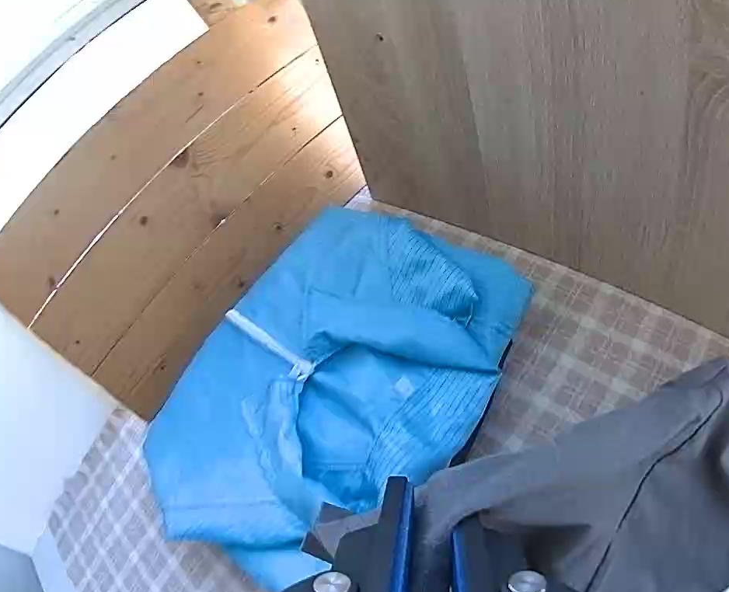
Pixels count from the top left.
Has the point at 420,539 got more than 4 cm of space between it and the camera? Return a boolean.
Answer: true
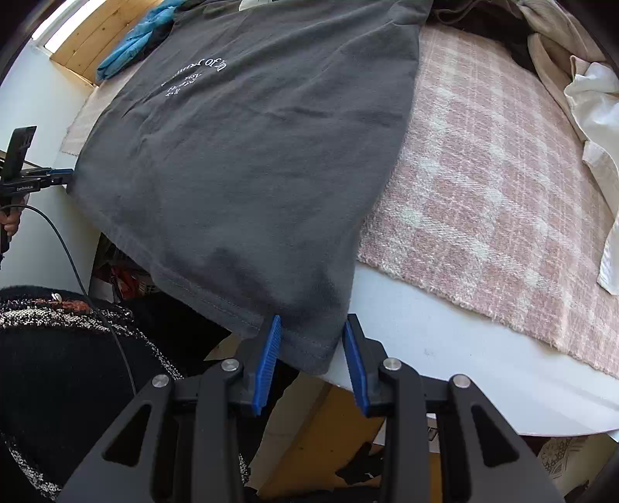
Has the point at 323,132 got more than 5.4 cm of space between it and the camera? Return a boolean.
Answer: true
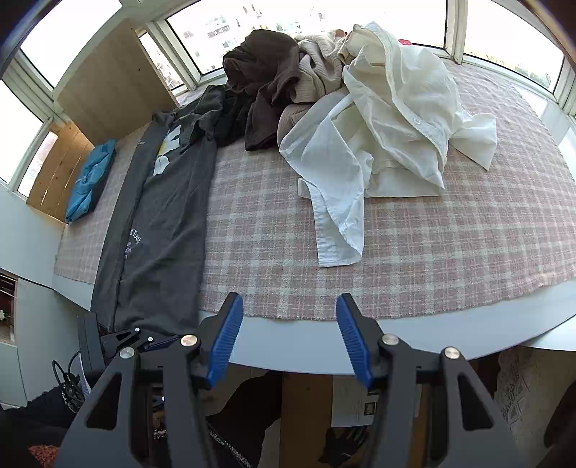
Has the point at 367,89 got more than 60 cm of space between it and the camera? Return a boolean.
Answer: false
